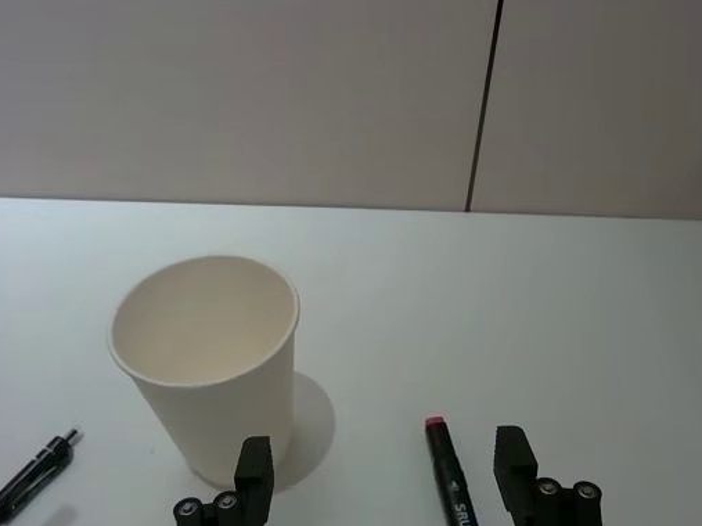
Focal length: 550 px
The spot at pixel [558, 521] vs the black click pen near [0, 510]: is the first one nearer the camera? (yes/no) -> Yes
